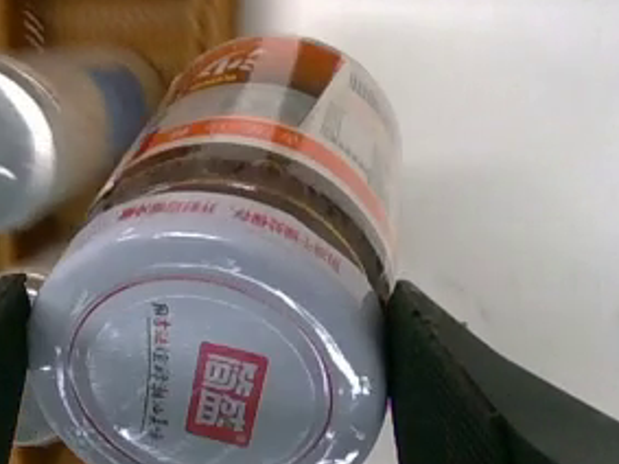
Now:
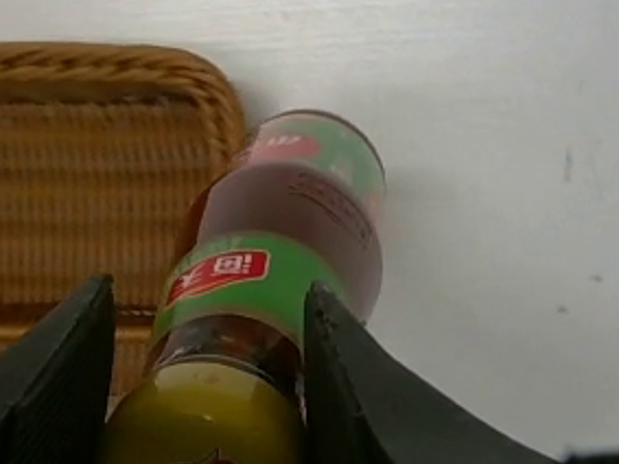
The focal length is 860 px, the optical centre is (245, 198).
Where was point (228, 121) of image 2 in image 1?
out of view
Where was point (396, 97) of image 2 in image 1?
out of view
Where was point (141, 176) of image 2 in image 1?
out of view
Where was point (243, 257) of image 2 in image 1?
moved
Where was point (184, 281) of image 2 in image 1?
moved
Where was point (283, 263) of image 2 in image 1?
moved
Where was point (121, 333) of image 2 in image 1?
out of view
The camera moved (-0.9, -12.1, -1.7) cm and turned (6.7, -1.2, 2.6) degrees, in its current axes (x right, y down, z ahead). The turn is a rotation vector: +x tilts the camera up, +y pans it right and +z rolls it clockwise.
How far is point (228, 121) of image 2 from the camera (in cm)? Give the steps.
Match in image 1: out of view, so can't triangulate
Depth by eye ~ 36.6 cm
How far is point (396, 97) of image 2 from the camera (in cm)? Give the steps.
Match in image 1: out of view, so can't triangulate
Depth by eye ~ 41.5 cm
